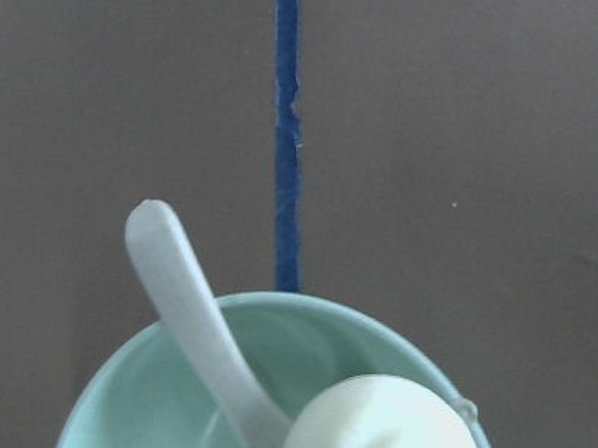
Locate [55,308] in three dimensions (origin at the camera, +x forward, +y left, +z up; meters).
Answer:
(0.287, 0.098, -0.034)

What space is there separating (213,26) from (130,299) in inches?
4.50

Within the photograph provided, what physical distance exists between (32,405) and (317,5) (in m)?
0.195

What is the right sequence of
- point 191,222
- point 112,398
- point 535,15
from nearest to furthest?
1. point 112,398
2. point 535,15
3. point 191,222

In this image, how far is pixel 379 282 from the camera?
25.9cm

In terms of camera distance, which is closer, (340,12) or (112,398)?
(112,398)

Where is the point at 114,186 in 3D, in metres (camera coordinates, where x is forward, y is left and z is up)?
(0.285, 0.075, 0.015)

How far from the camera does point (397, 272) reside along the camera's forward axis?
0.846 ft

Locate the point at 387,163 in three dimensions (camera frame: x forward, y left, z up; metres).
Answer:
(0.262, -0.033, 0.023)

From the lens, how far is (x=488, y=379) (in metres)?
0.248

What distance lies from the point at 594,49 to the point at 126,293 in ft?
0.658

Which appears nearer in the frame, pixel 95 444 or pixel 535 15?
pixel 95 444

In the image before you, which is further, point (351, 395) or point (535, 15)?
point (535, 15)

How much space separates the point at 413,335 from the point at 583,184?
0.082 metres

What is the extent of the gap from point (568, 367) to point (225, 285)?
12.8 cm

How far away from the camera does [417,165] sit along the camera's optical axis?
0.851ft

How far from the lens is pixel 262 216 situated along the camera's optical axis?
0.271m

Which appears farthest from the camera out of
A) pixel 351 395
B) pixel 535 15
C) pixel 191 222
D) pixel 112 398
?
pixel 191 222

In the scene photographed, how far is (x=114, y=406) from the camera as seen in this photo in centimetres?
23.0

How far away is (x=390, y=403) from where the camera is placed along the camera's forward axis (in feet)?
0.534

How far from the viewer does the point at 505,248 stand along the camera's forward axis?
250mm

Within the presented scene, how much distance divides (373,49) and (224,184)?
7.9 centimetres

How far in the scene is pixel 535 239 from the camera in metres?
0.248
